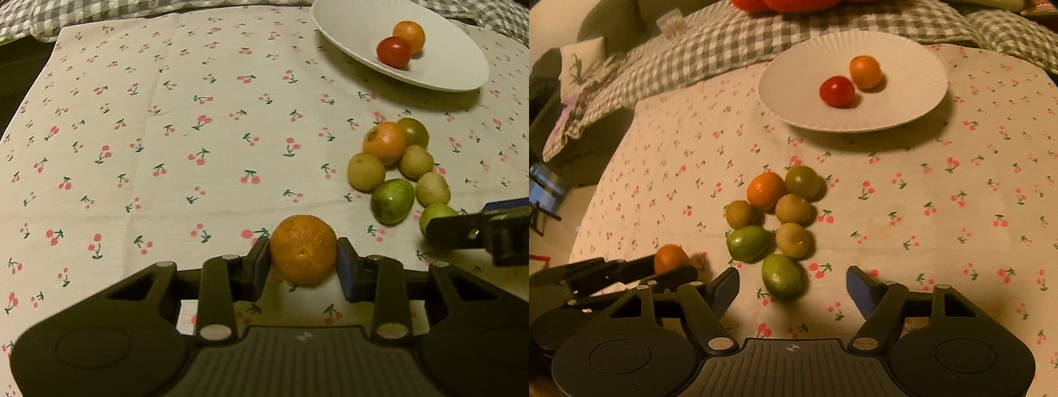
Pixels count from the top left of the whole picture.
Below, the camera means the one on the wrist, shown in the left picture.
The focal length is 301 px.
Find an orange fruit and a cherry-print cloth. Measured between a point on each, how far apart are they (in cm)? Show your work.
Orange fruit: pixel (303, 249), depth ≈ 14.0 cm
Cherry-print cloth: pixel (167, 144), depth ≈ 22.0 cm
Offset in the image plane ≈ 12.4 cm
Depth offset = 22.0 − 14.0 = 8.0 cm
Total distance = √(offset in the image plane² + depth offset²) = √(12.4² + 8.0²) = 14.8 cm
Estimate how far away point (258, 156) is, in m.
0.224
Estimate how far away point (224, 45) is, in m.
0.305
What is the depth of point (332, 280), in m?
0.176
